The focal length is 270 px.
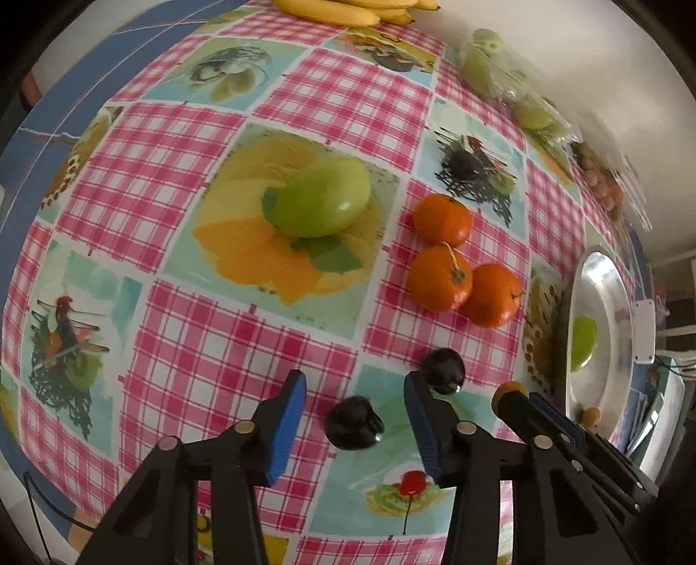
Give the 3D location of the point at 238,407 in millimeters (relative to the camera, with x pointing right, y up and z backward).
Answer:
(-59, -52, -121)

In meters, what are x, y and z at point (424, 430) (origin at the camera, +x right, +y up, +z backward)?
(0.025, -0.043, -0.083)

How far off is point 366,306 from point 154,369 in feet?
0.40

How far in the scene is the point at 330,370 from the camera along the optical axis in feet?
0.45

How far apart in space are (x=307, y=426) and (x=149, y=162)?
0.635ft

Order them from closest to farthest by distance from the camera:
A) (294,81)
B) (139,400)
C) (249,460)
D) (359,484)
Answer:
(249,460)
(139,400)
(359,484)
(294,81)

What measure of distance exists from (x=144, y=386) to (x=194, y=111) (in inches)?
7.34

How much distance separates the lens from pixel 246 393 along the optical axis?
4.85 inches

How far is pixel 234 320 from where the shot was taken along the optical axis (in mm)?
127

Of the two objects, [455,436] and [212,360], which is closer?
[455,436]

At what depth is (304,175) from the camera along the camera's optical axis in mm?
113

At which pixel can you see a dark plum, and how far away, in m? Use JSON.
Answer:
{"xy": [355, 424], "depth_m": 0.116}

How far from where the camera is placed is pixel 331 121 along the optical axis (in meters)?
0.16

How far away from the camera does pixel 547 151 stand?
23.3 centimetres

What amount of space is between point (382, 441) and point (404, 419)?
1.8cm

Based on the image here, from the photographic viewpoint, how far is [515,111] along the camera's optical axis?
0.21 m

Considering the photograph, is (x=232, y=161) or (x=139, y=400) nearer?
(x=139, y=400)

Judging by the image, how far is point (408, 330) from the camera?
0.15 meters
